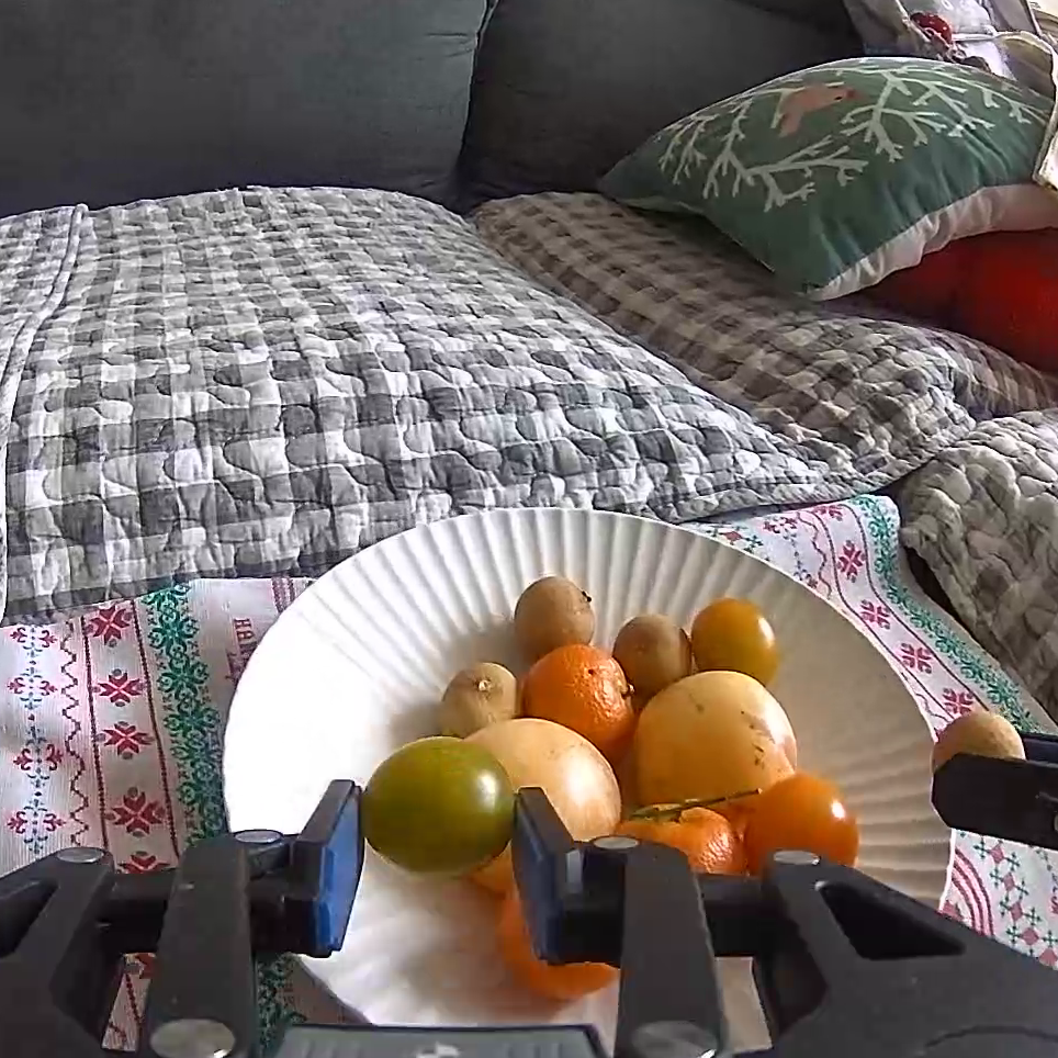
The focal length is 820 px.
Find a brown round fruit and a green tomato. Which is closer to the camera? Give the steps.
Brown round fruit: pixel (554, 614), depth ≈ 25.7 cm
Green tomato: pixel (438, 807), depth ≈ 14.0 cm
Compare the depths: 14.0 < 25.7
Closer to the camera: green tomato
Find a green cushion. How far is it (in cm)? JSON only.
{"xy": [841, 173], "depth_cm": 41.4}
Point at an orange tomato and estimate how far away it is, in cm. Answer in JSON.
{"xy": [798, 812], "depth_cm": 18.9}
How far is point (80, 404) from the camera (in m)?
0.315
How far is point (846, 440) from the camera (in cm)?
37.2
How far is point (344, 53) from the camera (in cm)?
61.4
